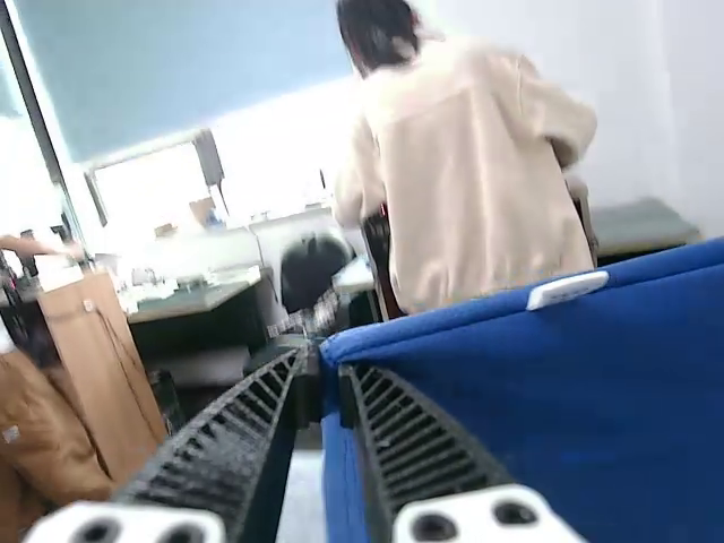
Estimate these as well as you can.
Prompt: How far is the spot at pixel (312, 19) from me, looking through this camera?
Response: Roughly 212.7cm.

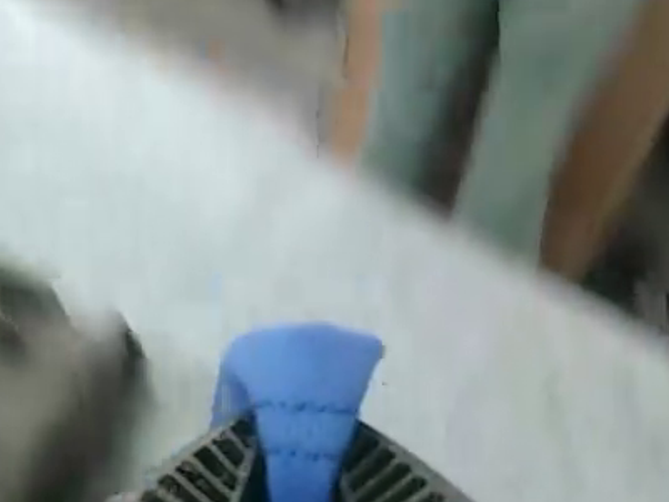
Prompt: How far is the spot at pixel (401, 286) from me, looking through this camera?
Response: Roughly 49.4cm.

